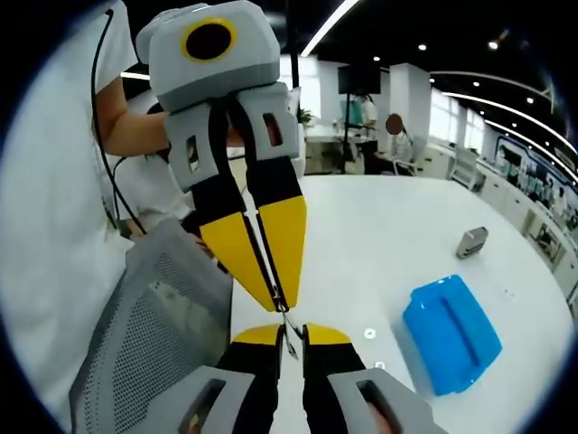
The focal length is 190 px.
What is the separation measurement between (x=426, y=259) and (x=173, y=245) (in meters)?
0.467

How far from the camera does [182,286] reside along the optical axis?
228mm

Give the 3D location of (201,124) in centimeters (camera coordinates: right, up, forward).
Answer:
(-5.0, 6.0, 8.6)

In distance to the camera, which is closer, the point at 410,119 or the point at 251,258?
the point at 251,258

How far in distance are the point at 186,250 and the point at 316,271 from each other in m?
0.216

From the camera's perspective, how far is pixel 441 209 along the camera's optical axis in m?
0.512

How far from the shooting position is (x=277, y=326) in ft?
0.315

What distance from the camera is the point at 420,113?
2.762 m

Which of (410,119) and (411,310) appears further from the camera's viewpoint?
(410,119)

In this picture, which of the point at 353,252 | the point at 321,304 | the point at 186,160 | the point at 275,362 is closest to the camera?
the point at 275,362

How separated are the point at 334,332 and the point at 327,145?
2699 millimetres

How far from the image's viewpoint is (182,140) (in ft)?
0.279

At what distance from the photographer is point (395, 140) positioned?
176.7 cm

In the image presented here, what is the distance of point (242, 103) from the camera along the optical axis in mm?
89

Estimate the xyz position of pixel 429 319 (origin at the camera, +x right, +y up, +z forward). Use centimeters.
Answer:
(17.3, -11.1, 17.5)

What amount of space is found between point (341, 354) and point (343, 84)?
2.119 meters

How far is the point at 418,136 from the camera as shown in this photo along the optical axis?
1.756 metres

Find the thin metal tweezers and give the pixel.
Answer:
(285, 322)
